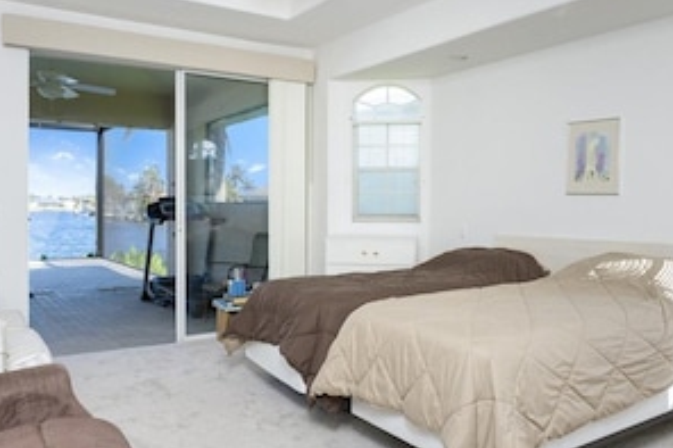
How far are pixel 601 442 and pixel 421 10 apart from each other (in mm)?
3214

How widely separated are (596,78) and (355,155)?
228cm

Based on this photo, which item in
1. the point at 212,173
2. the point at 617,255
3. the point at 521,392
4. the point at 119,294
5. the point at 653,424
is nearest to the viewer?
the point at 521,392

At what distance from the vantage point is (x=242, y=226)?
5.71 metres

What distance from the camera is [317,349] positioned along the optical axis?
328 cm

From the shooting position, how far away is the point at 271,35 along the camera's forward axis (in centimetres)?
537

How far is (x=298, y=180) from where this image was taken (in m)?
5.86

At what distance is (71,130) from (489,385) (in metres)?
9.62

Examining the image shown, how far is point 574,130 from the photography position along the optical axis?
422 cm

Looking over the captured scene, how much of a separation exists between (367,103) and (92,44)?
7.88ft

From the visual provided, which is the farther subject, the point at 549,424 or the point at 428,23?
the point at 428,23

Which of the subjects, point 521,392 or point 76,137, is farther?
point 76,137

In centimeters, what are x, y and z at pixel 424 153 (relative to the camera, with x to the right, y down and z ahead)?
(81, -65, 549)

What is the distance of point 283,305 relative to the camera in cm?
367

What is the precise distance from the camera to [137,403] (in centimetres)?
369

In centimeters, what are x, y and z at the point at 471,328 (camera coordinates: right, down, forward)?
(60, 46, 266)

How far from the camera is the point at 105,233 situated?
10.7m

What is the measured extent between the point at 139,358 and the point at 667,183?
13.0 ft

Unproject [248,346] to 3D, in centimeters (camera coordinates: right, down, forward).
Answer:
(-58, 82, 409)

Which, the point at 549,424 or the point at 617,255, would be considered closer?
the point at 549,424

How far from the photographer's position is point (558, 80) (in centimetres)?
434

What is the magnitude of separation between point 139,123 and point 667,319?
768 centimetres

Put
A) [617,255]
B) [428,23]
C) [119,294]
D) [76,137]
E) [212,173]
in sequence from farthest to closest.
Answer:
[76,137] > [119,294] > [212,173] > [428,23] > [617,255]
